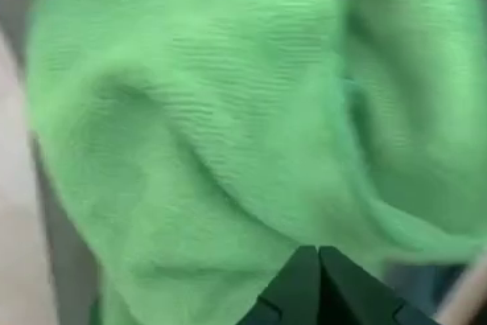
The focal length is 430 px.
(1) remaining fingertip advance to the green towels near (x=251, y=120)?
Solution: around 3.0 cm
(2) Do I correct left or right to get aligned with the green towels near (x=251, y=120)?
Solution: left
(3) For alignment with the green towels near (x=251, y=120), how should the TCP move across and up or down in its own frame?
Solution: left: 1.9 cm; up: 3.0 cm
